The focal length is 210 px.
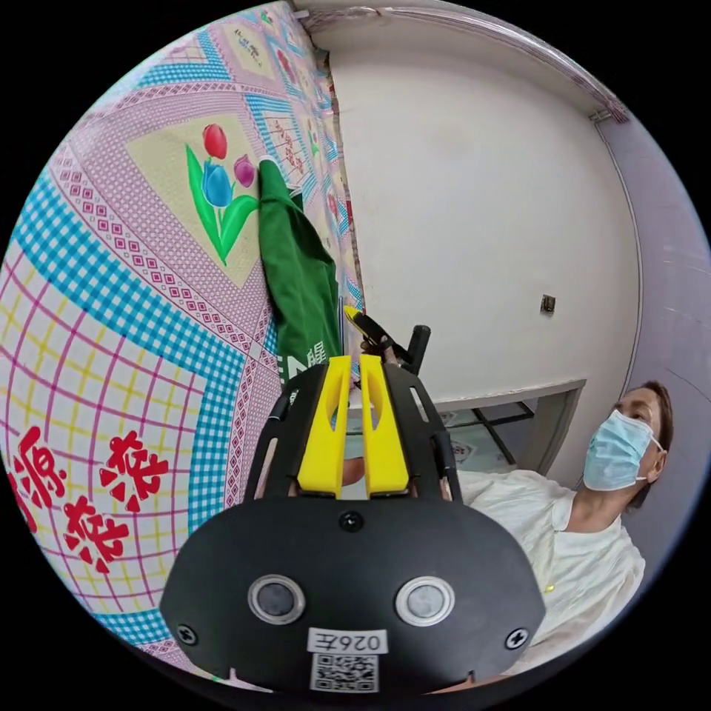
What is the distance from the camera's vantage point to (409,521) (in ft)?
0.15

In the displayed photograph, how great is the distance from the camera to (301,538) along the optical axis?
1.63 inches

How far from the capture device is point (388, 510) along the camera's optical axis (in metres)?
0.05

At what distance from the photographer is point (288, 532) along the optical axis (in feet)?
0.14

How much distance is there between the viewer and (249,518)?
44 millimetres

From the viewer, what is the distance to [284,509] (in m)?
0.05

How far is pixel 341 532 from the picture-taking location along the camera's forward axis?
0.144 feet

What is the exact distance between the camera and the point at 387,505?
50 mm

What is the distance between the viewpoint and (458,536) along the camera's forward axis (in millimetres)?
40

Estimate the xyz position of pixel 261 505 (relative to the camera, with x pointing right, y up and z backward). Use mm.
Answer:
(-29, -41, -48)

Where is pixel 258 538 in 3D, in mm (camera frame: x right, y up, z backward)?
(-27, -47, -40)

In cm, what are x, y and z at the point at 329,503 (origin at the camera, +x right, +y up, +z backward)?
(-0.9, -4.0, -5.0)
